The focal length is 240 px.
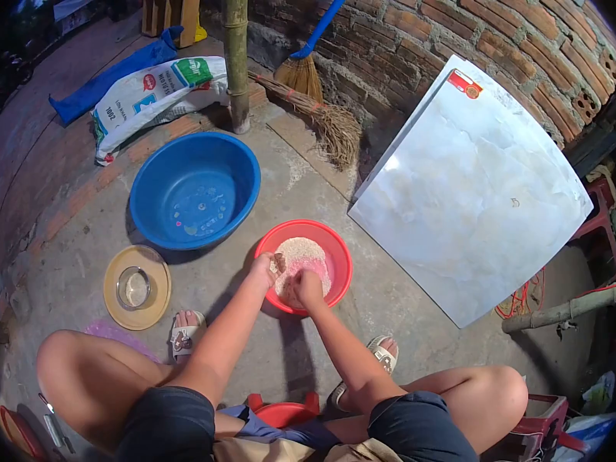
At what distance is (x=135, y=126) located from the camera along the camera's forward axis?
669mm

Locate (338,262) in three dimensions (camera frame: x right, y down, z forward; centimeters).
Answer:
(8.7, 9.1, 67.6)

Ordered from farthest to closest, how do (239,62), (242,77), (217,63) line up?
1. (217,63)
2. (242,77)
3. (239,62)

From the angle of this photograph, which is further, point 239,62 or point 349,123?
point 349,123

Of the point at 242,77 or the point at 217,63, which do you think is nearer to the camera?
the point at 242,77

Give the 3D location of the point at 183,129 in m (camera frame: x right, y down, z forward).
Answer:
(-0.486, -0.396, 0.771)

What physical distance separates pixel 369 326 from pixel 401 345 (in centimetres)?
12.9

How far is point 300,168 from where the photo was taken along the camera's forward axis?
0.842 metres

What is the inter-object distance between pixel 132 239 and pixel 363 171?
0.867 metres

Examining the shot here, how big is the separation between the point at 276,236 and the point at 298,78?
72.9 cm

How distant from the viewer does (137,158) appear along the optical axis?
27.35 inches

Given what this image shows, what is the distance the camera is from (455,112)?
48.8 centimetres

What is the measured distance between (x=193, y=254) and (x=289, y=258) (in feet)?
0.976

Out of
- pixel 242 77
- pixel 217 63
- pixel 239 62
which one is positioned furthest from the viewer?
pixel 217 63

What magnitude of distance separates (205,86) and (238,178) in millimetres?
437

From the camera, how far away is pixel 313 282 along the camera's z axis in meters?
0.549

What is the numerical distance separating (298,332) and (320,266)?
0.684 ft

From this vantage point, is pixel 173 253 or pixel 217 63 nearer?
pixel 173 253

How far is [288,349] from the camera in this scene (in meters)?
0.604

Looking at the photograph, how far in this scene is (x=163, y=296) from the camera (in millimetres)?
589

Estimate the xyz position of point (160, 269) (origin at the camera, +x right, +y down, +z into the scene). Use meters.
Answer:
(-0.455, 0.120, 0.623)

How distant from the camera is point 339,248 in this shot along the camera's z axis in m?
0.673

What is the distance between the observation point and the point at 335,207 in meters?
0.800
